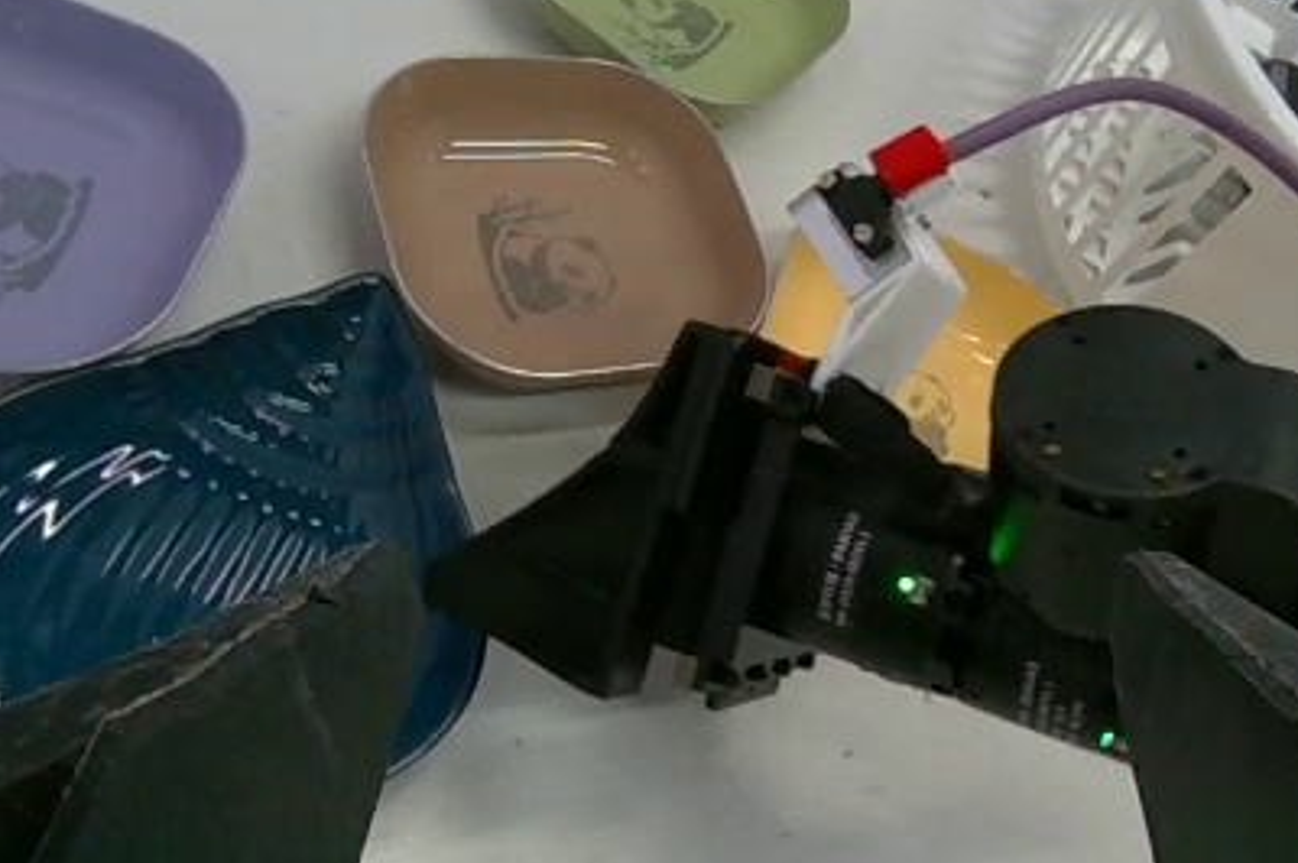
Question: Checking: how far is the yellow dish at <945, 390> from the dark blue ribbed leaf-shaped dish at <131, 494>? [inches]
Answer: 12.3 in

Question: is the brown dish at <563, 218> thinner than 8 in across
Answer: Yes

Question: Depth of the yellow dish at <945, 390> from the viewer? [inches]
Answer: 21.5 in

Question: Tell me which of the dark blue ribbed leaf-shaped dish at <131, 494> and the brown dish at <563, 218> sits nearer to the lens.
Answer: The dark blue ribbed leaf-shaped dish

